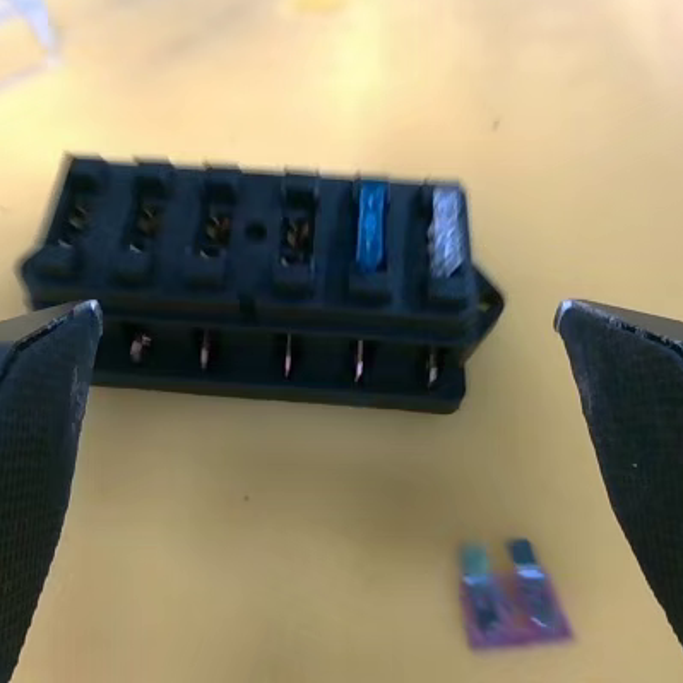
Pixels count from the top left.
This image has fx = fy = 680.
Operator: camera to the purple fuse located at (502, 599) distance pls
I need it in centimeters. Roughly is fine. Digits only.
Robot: 12
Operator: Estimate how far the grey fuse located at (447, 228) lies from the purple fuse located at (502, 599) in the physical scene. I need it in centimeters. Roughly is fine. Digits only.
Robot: 7
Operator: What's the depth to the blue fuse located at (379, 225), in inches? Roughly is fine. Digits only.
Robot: 5
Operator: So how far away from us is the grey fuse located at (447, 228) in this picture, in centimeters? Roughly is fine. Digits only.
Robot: 13
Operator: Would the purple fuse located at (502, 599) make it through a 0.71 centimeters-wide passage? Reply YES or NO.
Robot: NO
